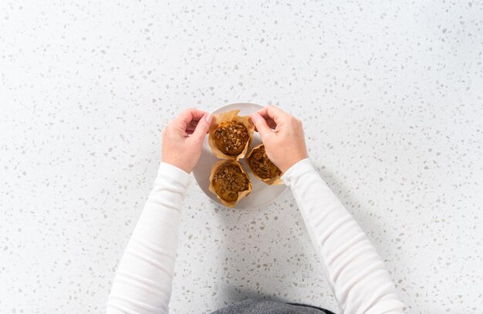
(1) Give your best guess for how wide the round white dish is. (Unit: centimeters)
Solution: 17.4cm.
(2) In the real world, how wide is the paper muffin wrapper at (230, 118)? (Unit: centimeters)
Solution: 8.3cm.
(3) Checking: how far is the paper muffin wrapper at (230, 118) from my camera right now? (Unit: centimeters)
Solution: 98.6cm.
